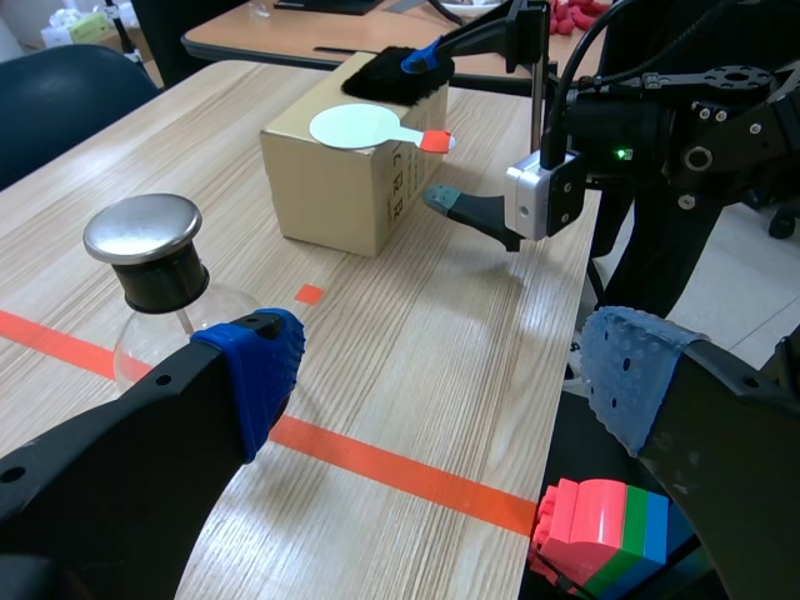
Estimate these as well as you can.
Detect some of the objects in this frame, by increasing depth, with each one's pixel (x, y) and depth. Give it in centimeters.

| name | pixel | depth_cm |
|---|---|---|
| glass jar with lid | [146, 240] | 20.9 |
| colorful toy block | [605, 536] | 22.7 |
| white paddle | [351, 126] | 37.7 |
| cardboard box | [353, 201] | 38.9 |
| black fuzzy cloth | [383, 79] | 41.5 |
| dark blue chair | [54, 100] | 59.0 |

